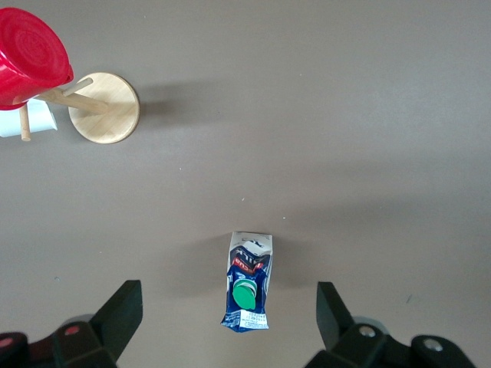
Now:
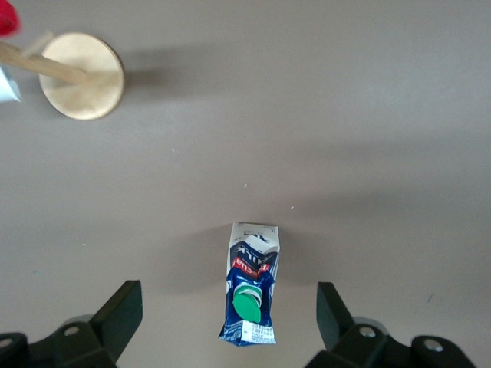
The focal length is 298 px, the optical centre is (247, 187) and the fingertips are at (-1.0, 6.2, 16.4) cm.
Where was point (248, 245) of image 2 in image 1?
[245, 249]
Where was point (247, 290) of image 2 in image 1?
[244, 283]
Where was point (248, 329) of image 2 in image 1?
[246, 317]
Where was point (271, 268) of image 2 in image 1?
[265, 268]
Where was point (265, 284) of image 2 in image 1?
[259, 279]
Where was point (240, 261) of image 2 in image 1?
[238, 260]
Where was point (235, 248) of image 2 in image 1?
[234, 251]
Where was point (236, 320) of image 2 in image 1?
[235, 309]
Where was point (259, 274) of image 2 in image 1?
[254, 270]
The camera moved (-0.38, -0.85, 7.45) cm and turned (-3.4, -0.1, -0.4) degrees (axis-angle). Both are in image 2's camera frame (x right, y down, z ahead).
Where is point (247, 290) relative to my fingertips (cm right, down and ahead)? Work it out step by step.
Match in image 1: (244, 283)
Lens distortion: small
Corrected for the turn = (244, 283) rotated by (3.4, 0.1, 0.4) degrees = (244, 264)
Shift in y = 264 - 290 = -26 px
Pixels from centre = 264 - 187 = 77 px
Depth = (focal length * move down - pixels from centre * move ahead) / shift = (298 * (-0.85) - 77 * 7.45) / (-26) = (-253.3 - 573.65) / (-26) = -826.95 / (-26) = 31.8 cm
Right of the camera = (x - centre x) * depth / focal length = (247 - 247) * 31.8 / 298 = 0.0 cm
Down from the camera = (y - centre y) * depth / focal length = (290 - 187) * 31.8 / 298 = 11.0 cm
From the fingertips = (right, down, depth) - fingertips = (0.0, 11.0, 31.8) - (-1.0, 6.2, 16.4) = (1.0, 4.8, 15.4) cm
Between the fingers? no
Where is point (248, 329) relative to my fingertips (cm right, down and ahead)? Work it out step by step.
Match in image 1: (246, 317)
Lens distortion: small
Corrected for the turn = (246, 317) rotated by (3.4, 0.1, 0.4) degrees = (246, 296)
Shift in y = 296 - 329 = -33 px
Pixels from centre = 296 - 187 = 109 px
Depth = (focal length * move down - pixels from centre * move ahead) / shift = (298 * (-0.85) - 109 * 7.45) / (-33) = (-253.3 - 812.05) / (-33) = -1065.35 / (-33) = 32.3 cm
Right of the camera = (x - centre x) * depth / focal length = (248 - 247) * 32.3 / 298 = 0.1 cm
Down from the camera = (y - centre y) * depth / focal length = (329 - 187) * 32.3 / 298 = 15.4 cm
From the fingertips = (right, down, depth) - fingertips = (0.1, 15.4, 32.3) - (-1.0, 6.2, 16.4) = (1.1, 9.2, 15.9) cm
Between the fingers? no
